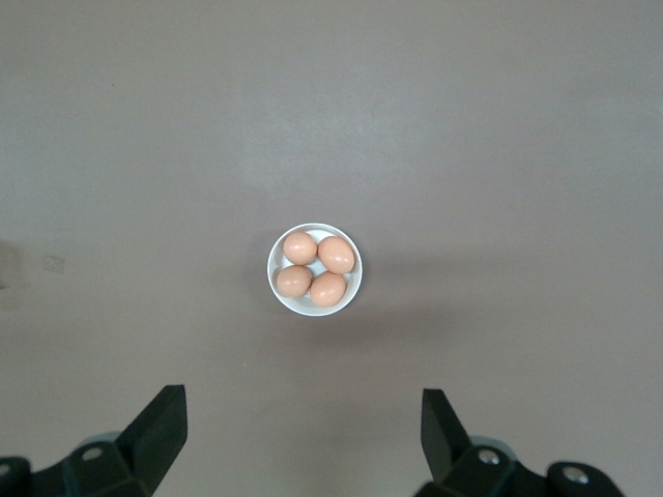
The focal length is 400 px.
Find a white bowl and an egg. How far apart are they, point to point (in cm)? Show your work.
White bowl: pixel (303, 305), depth ~ 51.8 cm
Egg: pixel (335, 253), depth ~ 50.0 cm
Offset across the image ~ 8.0 cm
Depth offset = 51.8 - 50.0 = 1.8 cm
Total distance = sqrt(offset across the image**2 + depth offset**2) = sqrt(8.0**2 + 1.8**2) = 8.2 cm
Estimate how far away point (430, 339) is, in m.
0.558
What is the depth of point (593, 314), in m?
0.546
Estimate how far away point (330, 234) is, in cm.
53.1
